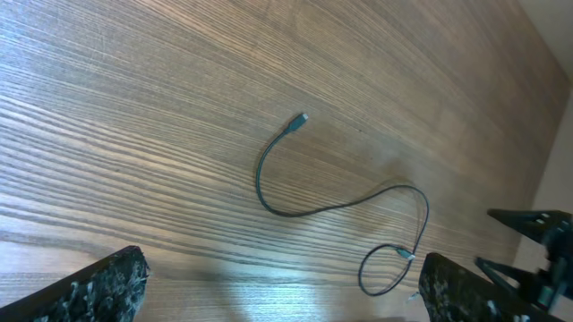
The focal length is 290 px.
- Can you measure pixel (413, 148) to pixel (389, 148)? Give it in centimetres.
- 6.2 centimetres
- How far apart, point to point, are pixel (471, 25) and pixel (406, 211)? Give it in centimetres.
- 37.2 centimetres
- Give the range difference of pixel (389, 148) relative to pixel (240, 209). Give it in centimetres.
- 12.1 centimetres
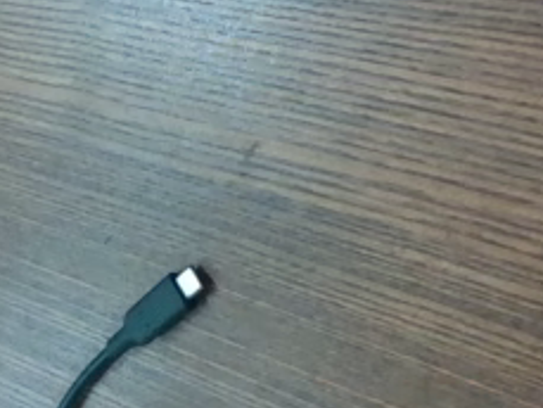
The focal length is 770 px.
- Can you measure pixel (157, 79) to pixel (100, 328)? Give it in centimetres.
- 8.3 centimetres
- How far apart, point to point, are pixel (496, 193) and pixel (216, 141)? Give it in centimetres.
- 7.5 centimetres
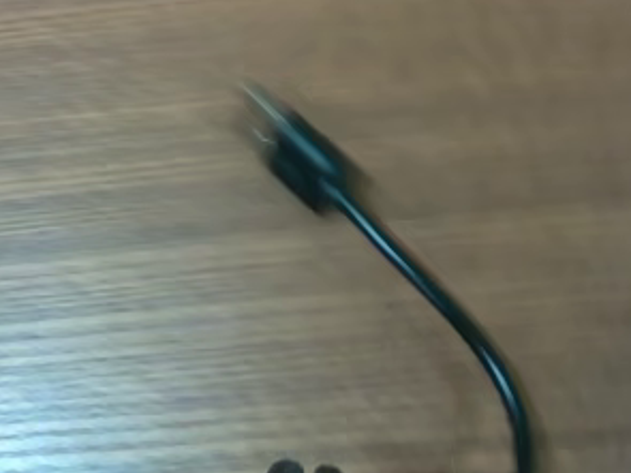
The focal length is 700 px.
- Can you measure pixel (7, 114) to pixel (84, 131)? Give it in centimetres.
- 2.0 centimetres
- How far apart, point to point, are pixel (597, 18) and pixel (578, 223)? Give it in centimetres.
- 5.4 centimetres
